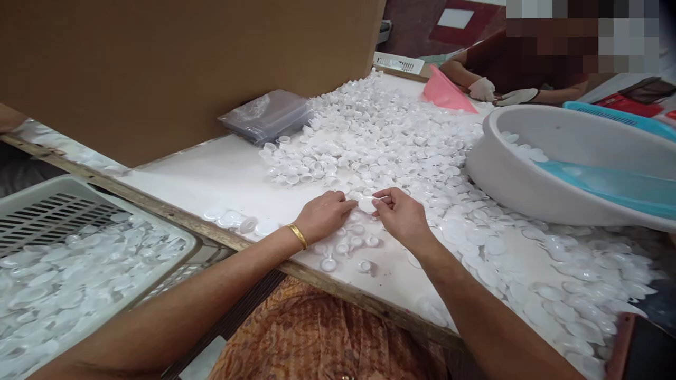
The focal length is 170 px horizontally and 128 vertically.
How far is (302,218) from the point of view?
0.847ft

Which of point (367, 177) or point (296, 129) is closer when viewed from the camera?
point (367, 177)

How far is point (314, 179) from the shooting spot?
0.388m

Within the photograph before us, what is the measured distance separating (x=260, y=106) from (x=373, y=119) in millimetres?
329

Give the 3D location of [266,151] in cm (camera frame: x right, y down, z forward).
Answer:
(-17.5, -11.9, 41.5)

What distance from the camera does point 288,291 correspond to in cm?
35.6

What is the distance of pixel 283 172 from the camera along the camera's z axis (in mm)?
382

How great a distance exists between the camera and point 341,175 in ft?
1.324

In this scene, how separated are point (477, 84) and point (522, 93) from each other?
179 mm

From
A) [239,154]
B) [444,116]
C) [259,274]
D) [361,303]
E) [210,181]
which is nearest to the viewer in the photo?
[259,274]

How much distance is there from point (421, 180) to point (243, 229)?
0.396 metres

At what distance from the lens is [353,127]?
52.3cm

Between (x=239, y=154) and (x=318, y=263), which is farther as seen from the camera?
(x=239, y=154)

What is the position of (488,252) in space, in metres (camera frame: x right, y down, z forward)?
(0.288, 0.163, 0.315)

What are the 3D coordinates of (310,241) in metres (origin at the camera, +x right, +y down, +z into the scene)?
(-0.037, 0.102, 0.238)

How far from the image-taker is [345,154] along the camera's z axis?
41.7 centimetres

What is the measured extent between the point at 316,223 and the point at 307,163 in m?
0.218

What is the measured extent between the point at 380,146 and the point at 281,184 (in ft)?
0.995

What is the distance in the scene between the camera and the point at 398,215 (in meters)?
0.235

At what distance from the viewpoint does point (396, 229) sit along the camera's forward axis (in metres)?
0.228

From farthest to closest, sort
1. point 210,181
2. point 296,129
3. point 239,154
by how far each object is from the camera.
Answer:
point 296,129 → point 239,154 → point 210,181

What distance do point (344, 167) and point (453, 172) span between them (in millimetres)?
270
